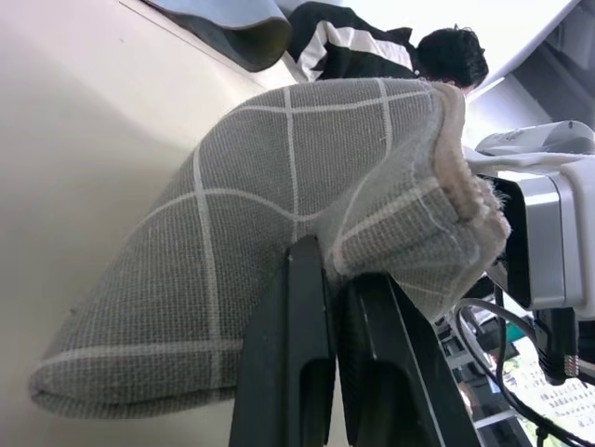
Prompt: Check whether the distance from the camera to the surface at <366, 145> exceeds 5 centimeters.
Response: Yes

